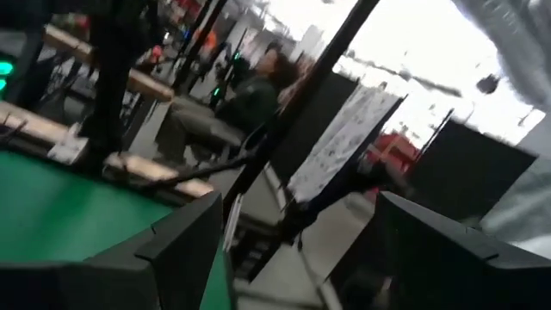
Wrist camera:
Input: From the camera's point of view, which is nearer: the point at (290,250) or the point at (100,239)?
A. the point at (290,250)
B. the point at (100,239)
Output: B
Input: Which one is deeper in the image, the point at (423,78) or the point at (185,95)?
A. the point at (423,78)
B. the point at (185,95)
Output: A
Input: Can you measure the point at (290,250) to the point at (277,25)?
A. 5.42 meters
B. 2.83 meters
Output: B
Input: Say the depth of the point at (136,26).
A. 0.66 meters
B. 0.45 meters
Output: B
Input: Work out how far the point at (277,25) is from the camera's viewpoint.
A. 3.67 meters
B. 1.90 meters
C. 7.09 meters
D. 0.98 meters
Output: A
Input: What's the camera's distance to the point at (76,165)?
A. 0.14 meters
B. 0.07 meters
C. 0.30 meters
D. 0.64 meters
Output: D
